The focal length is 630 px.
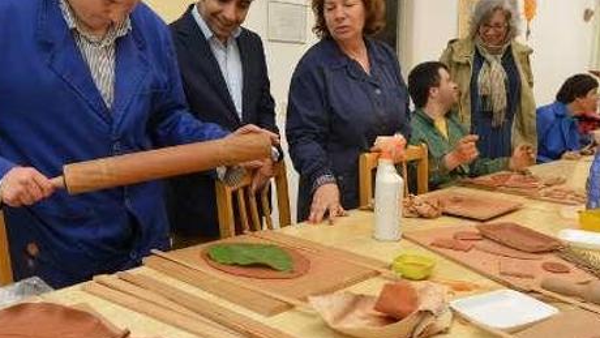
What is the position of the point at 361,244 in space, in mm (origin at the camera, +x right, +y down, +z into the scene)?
(179, 216, 1775)

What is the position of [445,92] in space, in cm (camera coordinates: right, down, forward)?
(70, -37, 296)

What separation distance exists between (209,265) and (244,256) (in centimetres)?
9

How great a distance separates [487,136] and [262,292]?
84.2 inches

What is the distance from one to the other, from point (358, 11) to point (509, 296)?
1.43 metres

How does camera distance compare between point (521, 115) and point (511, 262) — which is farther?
point (521, 115)

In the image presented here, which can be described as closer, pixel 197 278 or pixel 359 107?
pixel 197 278

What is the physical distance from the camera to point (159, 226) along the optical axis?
1937 millimetres

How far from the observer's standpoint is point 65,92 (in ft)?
5.83

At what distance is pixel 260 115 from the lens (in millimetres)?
2688

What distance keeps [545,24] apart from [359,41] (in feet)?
19.7

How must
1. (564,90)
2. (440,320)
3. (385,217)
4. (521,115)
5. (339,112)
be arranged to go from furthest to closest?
(564,90), (521,115), (339,112), (385,217), (440,320)

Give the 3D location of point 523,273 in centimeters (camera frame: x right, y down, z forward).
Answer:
(55, 26, 148)

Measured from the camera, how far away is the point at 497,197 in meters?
2.32

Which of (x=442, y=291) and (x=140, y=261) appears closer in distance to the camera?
(x=442, y=291)

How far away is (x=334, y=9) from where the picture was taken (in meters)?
2.41

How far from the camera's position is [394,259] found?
1.60 meters

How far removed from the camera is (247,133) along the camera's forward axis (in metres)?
1.85

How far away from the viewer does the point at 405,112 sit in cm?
259

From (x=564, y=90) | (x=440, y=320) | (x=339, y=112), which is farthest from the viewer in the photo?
(x=564, y=90)

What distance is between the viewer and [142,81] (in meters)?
1.90

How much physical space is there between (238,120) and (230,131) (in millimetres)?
86

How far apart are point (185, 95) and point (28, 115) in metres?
0.66
